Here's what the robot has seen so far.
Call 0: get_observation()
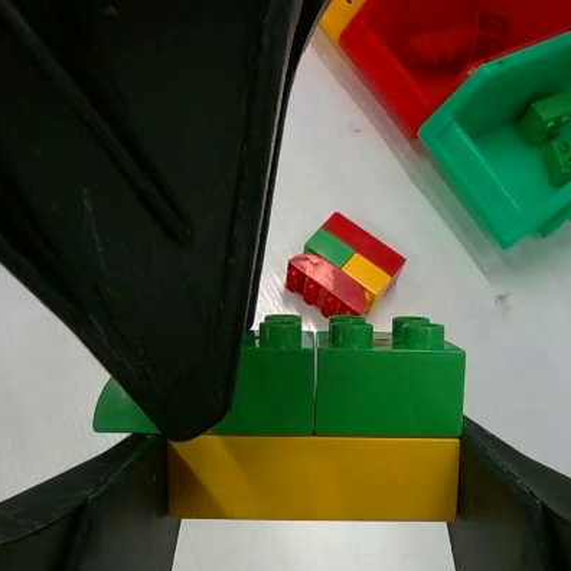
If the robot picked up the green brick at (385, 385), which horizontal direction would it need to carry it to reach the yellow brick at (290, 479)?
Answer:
Left
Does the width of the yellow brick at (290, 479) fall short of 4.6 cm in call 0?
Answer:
Yes
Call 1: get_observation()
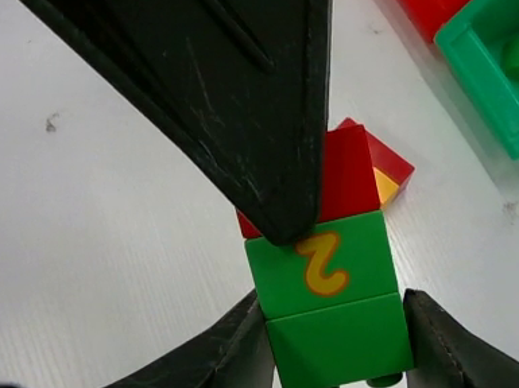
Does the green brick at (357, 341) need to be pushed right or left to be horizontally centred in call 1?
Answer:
Left
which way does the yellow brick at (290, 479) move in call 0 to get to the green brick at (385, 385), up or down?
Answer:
Up
